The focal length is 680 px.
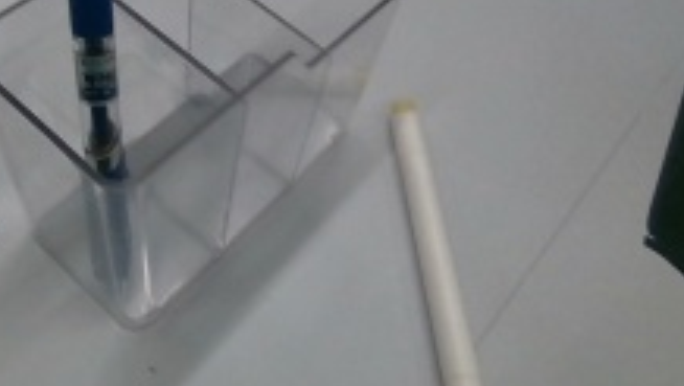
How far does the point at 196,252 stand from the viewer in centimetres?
22.5

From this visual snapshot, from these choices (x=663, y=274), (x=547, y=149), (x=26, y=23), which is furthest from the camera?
(x=547, y=149)

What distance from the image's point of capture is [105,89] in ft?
0.609

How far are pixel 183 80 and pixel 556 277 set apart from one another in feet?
0.557

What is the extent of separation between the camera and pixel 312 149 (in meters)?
0.265

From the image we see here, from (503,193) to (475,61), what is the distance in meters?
0.072

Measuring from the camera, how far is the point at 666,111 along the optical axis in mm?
339

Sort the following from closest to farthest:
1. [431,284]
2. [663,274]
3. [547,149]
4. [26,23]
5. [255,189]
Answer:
[26,23]
[255,189]
[431,284]
[663,274]
[547,149]

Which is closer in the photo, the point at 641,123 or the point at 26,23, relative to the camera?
the point at 26,23

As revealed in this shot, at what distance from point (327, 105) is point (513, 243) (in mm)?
99

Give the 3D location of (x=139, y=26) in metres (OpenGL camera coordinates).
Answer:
(-0.055, 0.046, -0.180)

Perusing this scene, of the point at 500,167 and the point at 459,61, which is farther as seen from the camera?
the point at 459,61

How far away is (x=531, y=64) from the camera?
0.337 metres

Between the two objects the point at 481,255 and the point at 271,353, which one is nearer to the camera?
the point at 271,353

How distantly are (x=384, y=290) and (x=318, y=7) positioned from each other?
109mm

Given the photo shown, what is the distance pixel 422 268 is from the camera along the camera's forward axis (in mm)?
265

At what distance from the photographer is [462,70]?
0.326 metres

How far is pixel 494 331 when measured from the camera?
0.262 m

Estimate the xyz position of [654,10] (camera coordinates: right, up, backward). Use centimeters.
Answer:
(16.5, 9.8, -37.7)

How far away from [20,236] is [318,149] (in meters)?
0.119

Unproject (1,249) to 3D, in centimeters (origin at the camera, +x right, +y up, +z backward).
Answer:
(-12.3, -2.0, -23.6)

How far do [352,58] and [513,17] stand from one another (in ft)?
0.517

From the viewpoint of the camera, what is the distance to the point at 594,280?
0.283 meters
